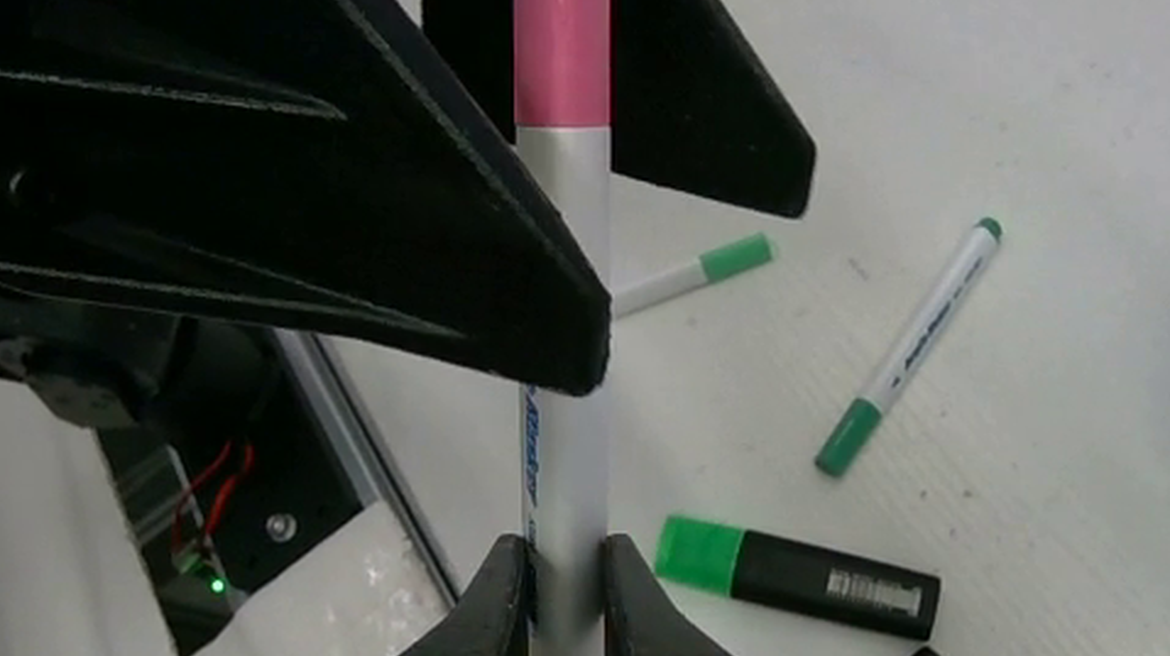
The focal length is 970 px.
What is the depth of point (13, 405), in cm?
53.7
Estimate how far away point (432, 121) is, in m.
0.092
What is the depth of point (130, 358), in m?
0.381
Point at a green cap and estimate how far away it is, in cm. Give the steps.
Location: (696, 551)
Edge pixels: (658, 542), (736, 563)
Apparent size = √((736 - 658)² + (563 - 542)²) = 81 px
True size ≈ 3.1 cm
Distance from the camera = focal length × true size / apparent size = 970 × 3.1 / 81 = 37.1 cm
